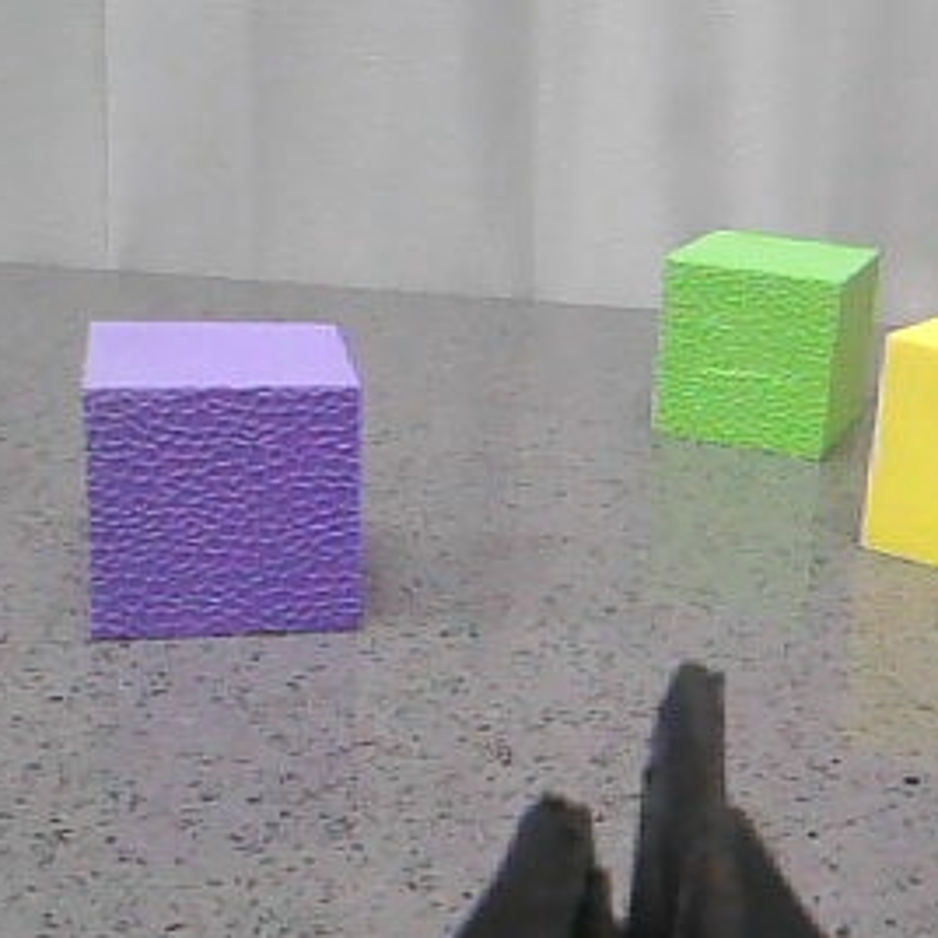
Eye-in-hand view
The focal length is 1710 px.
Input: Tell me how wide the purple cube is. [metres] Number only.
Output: 0.058
